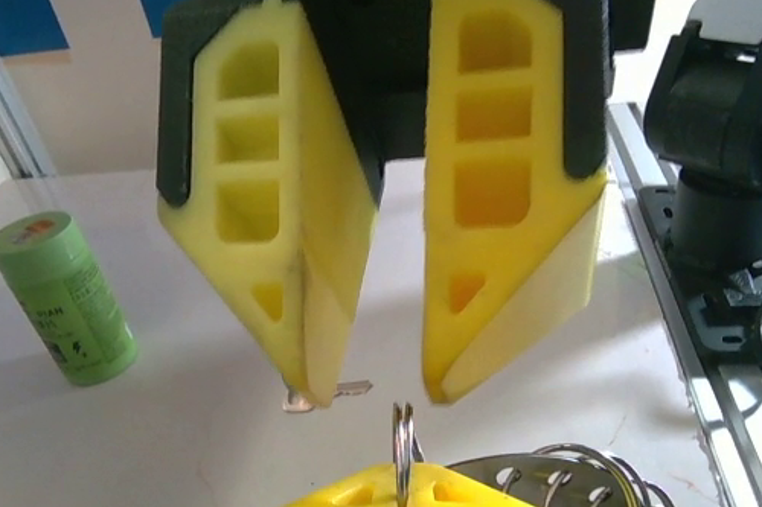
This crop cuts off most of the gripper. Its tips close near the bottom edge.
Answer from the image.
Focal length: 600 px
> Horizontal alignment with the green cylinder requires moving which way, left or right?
Left.
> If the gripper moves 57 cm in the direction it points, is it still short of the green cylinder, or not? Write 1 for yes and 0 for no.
0
